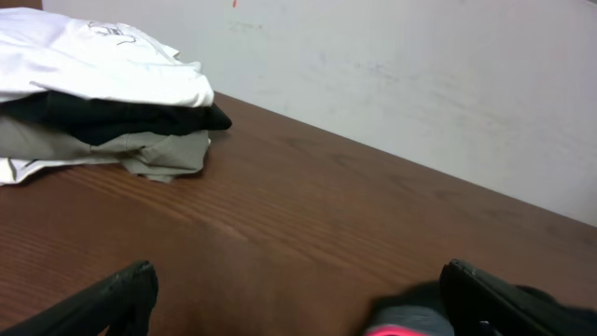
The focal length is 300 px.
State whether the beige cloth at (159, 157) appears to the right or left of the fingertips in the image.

Left

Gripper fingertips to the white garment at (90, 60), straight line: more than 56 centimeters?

No

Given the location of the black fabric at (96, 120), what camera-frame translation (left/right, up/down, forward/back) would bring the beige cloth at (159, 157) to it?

Left: 4.1 centimeters / up: 3.3 centimeters / back: 3.9 centimeters

